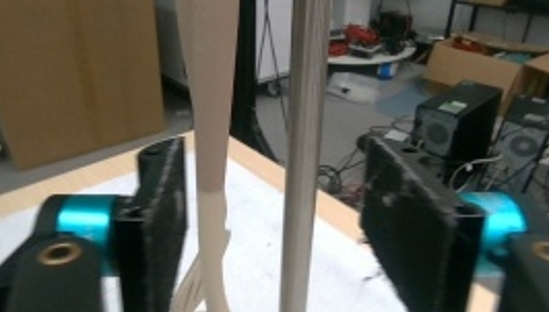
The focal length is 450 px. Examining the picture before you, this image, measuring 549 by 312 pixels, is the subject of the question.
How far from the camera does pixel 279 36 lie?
2522 mm

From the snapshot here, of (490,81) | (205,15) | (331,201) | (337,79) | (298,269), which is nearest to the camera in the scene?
(205,15)

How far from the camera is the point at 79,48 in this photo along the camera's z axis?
1.840 m

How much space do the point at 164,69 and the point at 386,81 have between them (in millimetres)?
1409

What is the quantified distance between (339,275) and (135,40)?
1.724m

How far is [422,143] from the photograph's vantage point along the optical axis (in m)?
1.778

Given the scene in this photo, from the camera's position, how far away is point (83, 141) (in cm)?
201.4

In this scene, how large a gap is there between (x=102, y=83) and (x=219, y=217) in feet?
6.285

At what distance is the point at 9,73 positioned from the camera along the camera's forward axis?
1718mm

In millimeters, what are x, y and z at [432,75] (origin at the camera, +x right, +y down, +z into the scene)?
(907, -469, 2706)

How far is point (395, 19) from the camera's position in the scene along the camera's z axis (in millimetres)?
3240

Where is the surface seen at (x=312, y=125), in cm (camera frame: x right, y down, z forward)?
(2.0, -1.7, 24.5)

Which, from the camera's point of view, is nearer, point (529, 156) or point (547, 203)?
point (529, 156)

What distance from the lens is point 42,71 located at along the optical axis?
178.8cm

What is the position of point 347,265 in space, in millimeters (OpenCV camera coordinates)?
(88, 134, 559)

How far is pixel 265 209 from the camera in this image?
2.144ft

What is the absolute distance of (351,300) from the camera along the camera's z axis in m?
0.512

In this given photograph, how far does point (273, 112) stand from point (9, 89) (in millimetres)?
1357

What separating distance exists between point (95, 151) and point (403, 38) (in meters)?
2.227

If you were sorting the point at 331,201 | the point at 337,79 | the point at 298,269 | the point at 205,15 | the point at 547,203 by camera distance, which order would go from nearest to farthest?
1. the point at 205,15
2. the point at 298,269
3. the point at 331,201
4. the point at 547,203
5. the point at 337,79

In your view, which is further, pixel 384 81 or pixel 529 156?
pixel 384 81

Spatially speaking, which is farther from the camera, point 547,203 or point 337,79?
point 337,79

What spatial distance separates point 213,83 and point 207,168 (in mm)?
46
